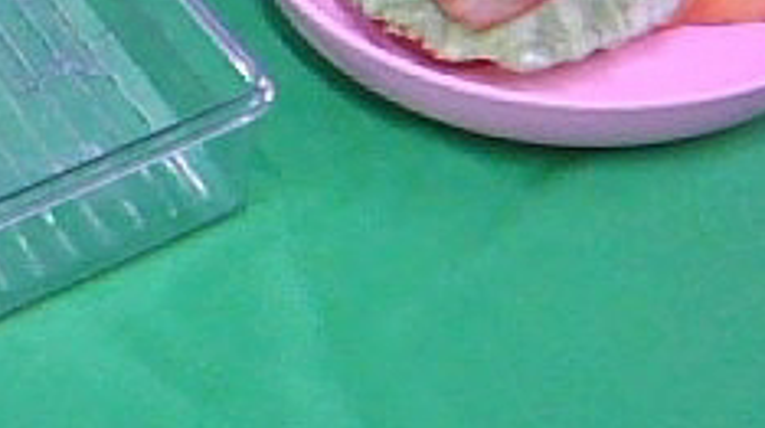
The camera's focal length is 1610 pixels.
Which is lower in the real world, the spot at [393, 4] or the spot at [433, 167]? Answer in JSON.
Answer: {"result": "spot at [433, 167]"}
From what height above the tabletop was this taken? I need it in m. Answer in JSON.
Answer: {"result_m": 0.353}
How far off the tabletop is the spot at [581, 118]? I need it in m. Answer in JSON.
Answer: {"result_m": 0.023}
